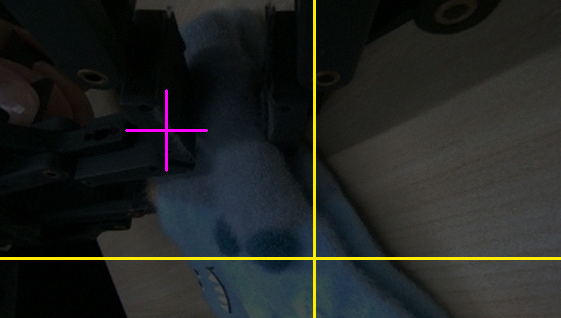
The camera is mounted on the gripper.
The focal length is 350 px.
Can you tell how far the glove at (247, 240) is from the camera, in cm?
10
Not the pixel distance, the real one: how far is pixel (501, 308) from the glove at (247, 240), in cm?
6
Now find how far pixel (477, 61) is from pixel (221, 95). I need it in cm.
6
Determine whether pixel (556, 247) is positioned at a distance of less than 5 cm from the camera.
no
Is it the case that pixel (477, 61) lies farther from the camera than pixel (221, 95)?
no
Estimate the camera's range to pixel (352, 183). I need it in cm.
10
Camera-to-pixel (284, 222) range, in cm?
8
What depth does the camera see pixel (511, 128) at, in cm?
7
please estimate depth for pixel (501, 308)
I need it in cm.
8
